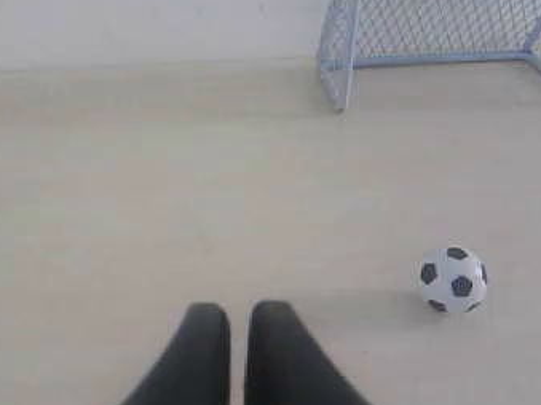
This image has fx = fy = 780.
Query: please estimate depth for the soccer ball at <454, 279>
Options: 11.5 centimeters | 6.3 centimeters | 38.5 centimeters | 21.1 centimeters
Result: 38.5 centimeters
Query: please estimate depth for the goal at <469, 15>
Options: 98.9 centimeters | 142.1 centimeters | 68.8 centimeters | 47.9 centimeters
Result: 68.8 centimeters
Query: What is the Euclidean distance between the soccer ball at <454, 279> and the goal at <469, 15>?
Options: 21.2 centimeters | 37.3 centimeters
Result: 37.3 centimeters
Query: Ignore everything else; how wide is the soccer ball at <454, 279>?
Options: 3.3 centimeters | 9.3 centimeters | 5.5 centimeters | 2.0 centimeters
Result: 3.3 centimeters
